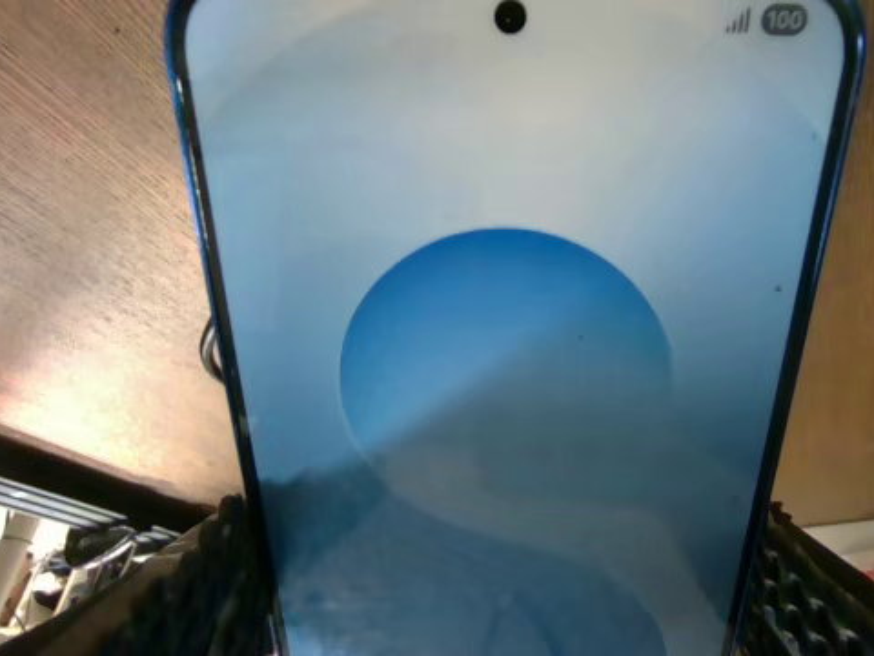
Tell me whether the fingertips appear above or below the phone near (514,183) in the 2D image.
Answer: below
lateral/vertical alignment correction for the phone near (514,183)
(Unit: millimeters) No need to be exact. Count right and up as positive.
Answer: +1, +57
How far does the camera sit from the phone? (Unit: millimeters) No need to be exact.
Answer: 68
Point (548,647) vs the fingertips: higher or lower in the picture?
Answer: lower
